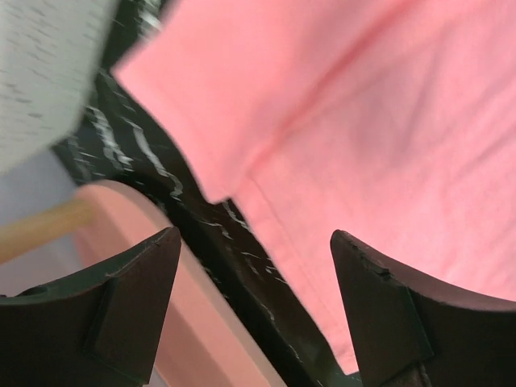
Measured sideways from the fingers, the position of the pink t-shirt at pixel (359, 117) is 6.0cm right.
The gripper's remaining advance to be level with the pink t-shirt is 7.4cm.
